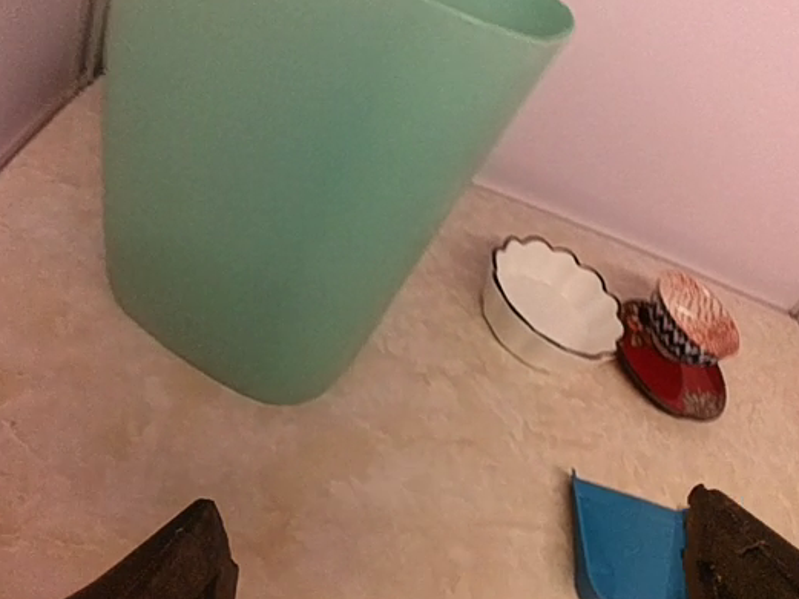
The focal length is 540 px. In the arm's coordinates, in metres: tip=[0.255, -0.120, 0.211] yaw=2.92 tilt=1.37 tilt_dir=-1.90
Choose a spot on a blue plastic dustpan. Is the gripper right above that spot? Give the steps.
Blue plastic dustpan: pixel (628, 538)
Going straight down, the gripper lands: below the image
Error right in the image ≈ 0.244 m
Error up in the image ≈ 0.103 m
Image right, in the arm's axes = (cos(yaw), sin(yaw)) = (cos(2.92), sin(2.92)) = (-0.976, 0.220)
Image up, in the arm's axes = (-sin(yaw), cos(yaw)) = (-0.220, -0.976)
Move = error right × image right + error up × image up = 0.244 × (-0.976, 0.220) + 0.103 × (-0.220, -0.976) = (-0.261, -0.047) m
New position = tip + move = (0.255, -0.120) + (-0.261, -0.047) = (-0.006, -0.167) m
Length of the move = √((-0.261)² + (-0.047)²) = 0.265 m
Lined up (within 0.02 m)? 0.265 ≥ 0.02, so no
